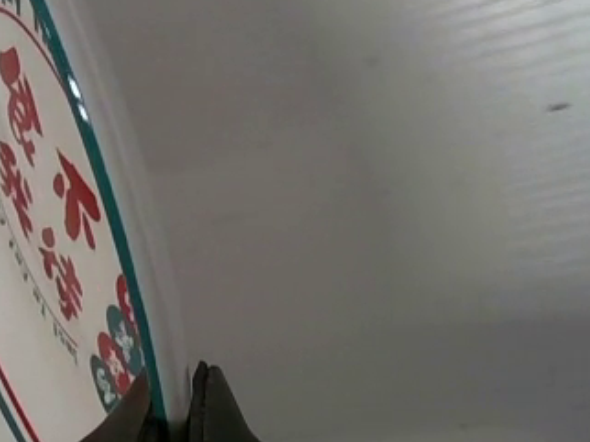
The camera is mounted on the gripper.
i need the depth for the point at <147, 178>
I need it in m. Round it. It's 0.25 m away.
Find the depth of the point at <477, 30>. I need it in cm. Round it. Estimated at 20 cm.
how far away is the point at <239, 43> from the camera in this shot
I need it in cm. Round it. Depth: 23 cm.
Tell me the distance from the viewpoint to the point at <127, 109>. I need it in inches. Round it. Around 10 in.
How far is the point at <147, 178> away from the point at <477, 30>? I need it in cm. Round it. Just about 12 cm.
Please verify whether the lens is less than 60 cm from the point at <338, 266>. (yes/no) yes
